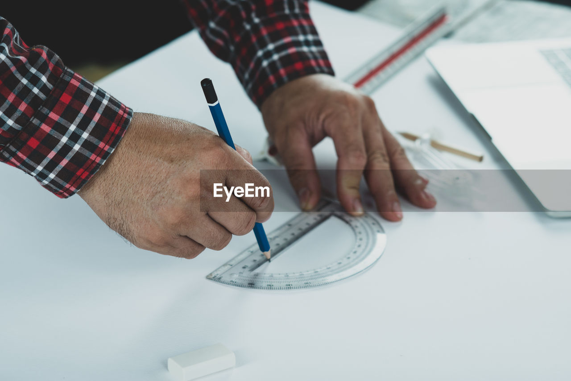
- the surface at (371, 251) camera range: 22.6 inches
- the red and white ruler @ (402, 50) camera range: 31.8 inches
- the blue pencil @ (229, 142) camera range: 21.0 inches
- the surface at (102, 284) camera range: 21.8 inches
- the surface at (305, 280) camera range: 21.7 inches
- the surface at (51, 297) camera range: 21.4 inches
